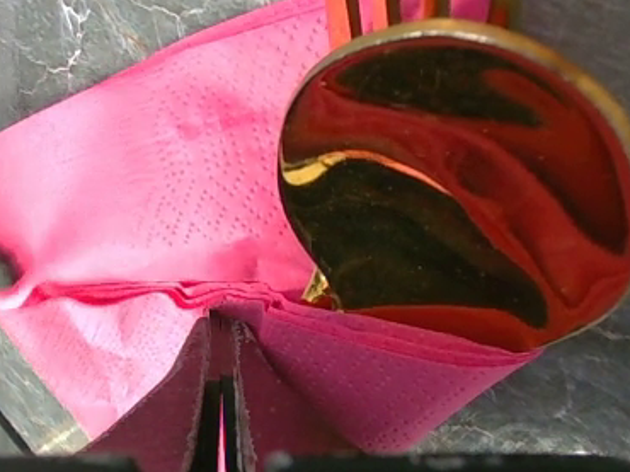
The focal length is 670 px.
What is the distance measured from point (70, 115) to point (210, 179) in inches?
1.77

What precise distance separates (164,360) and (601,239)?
0.349 ft

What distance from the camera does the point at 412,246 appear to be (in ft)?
0.30

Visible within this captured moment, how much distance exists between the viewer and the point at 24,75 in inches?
6.50

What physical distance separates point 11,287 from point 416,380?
0.13m

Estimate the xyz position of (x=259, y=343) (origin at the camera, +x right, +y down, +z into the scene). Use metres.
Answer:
(-0.011, 0.020, 0.124)

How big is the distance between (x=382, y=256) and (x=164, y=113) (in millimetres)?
56

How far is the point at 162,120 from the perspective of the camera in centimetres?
12.7

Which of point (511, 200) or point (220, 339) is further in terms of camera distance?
point (220, 339)

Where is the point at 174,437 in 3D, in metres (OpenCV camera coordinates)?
(-0.018, 0.025, 0.082)

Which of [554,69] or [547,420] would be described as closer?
[554,69]

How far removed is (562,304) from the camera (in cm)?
8.4

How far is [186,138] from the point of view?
12.6 cm

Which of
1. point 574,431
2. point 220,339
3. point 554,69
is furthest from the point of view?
point 220,339

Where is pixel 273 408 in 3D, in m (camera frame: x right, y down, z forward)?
(-0.006, 0.024, 0.094)

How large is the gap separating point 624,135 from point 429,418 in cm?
5.4

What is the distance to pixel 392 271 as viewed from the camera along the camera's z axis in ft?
0.32

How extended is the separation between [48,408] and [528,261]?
0.26 metres

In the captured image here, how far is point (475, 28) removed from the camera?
0.07 meters

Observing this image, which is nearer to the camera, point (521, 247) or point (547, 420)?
point (521, 247)

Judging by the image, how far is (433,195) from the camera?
8.6 centimetres

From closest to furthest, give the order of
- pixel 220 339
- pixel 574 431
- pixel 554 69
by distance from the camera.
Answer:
1. pixel 554 69
2. pixel 574 431
3. pixel 220 339

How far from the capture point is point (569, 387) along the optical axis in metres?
0.10
